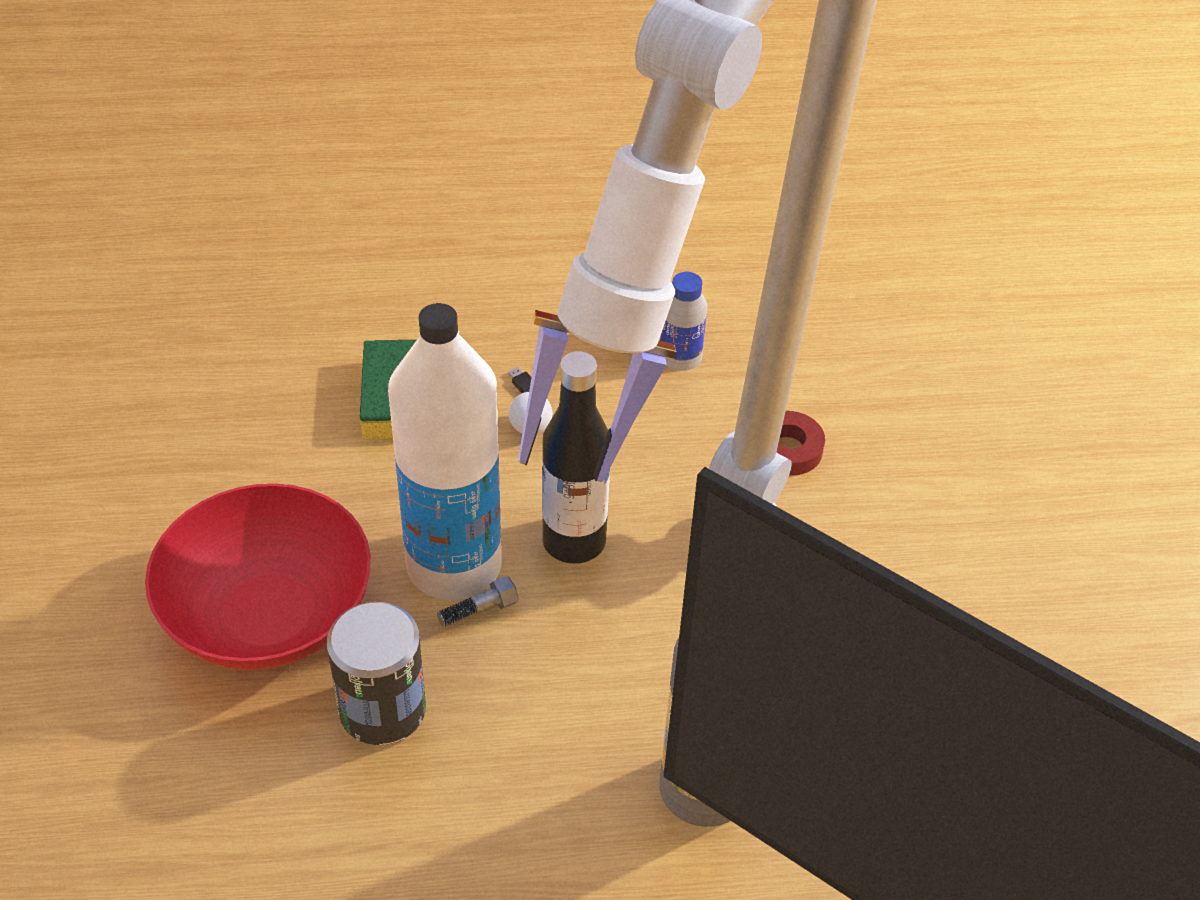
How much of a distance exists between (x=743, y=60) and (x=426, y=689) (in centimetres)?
66.4

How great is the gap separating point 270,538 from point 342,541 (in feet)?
0.238

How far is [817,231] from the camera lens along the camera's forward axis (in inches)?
48.51

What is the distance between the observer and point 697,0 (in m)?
0.941

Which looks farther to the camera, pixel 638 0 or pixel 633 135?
pixel 638 0

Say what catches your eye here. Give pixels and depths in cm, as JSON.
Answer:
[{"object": "bolt", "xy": [481, 601], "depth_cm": 142.1}]

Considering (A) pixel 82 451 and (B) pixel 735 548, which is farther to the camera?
(A) pixel 82 451

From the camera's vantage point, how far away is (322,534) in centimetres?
145.3

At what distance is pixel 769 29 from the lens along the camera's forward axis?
2.063m

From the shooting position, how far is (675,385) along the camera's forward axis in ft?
5.356

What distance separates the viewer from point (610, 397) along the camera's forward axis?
161.9cm

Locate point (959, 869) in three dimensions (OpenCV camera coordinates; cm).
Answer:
(22.9, 26.7, 101.9)

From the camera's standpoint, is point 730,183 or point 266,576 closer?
point 266,576

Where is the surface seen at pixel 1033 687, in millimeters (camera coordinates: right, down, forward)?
(234, 128, 864)

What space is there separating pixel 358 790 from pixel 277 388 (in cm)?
47.2

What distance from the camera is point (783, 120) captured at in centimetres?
193.5

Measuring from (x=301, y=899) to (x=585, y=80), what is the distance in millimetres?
1109

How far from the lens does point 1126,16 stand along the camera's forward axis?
6.909 ft
